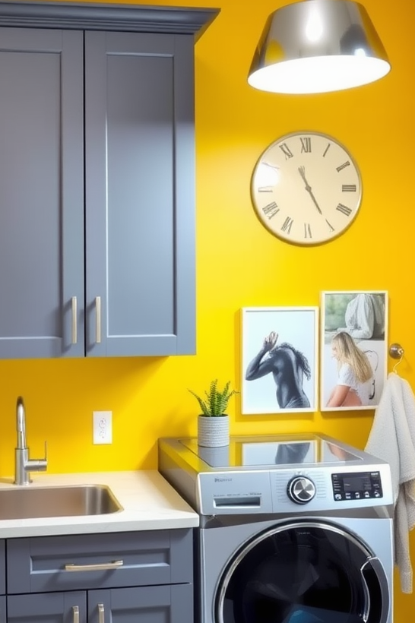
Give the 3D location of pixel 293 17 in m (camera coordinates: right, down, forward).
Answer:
(0.22, -0.77, 2.65)

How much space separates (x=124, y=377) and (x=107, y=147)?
0.83 m

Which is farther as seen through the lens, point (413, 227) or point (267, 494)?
point (413, 227)

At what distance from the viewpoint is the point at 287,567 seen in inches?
112

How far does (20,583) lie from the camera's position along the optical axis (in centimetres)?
259

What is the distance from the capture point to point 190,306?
3.09 m

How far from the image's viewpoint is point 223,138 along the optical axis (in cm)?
355

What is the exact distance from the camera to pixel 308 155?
11.8 feet

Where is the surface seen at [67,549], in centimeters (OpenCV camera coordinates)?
(-38, 65, 262)

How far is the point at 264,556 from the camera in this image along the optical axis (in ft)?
9.30

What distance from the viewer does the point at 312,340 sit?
11.8 ft

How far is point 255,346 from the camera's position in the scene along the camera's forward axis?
140 inches

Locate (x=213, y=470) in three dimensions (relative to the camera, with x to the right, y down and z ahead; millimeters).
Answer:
(19, 462, 2814)

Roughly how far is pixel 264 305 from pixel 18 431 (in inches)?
40.2

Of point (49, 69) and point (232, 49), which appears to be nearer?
point (49, 69)

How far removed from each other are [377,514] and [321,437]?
578 millimetres

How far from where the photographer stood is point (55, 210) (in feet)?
9.87

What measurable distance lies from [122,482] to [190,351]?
1.69ft

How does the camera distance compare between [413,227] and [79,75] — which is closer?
[79,75]

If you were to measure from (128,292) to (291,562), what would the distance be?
961mm

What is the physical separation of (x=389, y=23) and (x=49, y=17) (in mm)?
1383
